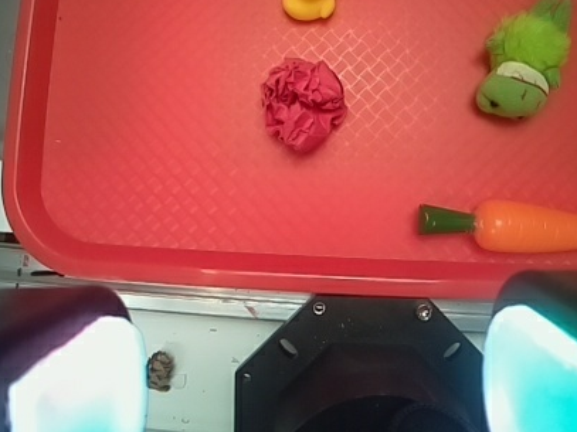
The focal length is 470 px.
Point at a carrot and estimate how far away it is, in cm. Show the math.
Position in the image: (532, 225)
Opposite edges: (522, 253), (527, 205)
Size in pixels = sqrt((527 - 522)^2 + (253 - 205)^2) = 48 px
Real size ≈ 2.7 cm
Depth = focal length * real size / size in pixels = 470 * 2.7 / 48 = 26.4 cm
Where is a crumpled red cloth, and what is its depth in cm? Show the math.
Position in the image: (302, 104)
Opposite edges: (269, 134), (332, 71)
Size in pixels = sqrt((332 - 269)^2 + (134 - 71)^2) = 89 px
Real size ≈ 5.0 cm
Depth = focal length * real size / size in pixels = 470 * 5.0 / 89 = 26.4 cm
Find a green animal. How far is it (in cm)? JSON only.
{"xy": [523, 63], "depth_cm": 25.5}
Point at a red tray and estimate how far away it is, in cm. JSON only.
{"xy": [152, 211], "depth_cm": 28.1}
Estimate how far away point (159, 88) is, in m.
0.289
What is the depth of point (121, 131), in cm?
28.8
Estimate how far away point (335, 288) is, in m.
0.262
